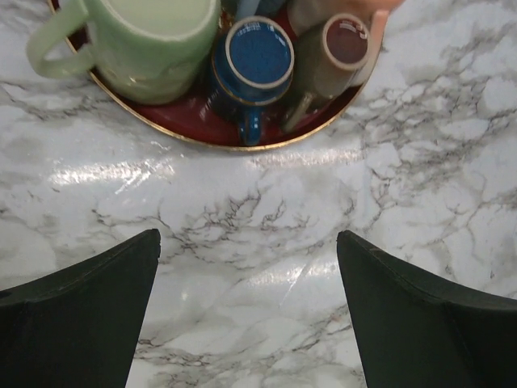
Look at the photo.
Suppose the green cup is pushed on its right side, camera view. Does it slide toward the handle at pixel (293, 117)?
no

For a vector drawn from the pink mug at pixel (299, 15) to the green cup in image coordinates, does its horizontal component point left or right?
left

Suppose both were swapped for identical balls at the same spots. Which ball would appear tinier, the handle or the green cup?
the handle

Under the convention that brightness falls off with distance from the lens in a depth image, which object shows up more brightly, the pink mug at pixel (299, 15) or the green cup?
the green cup

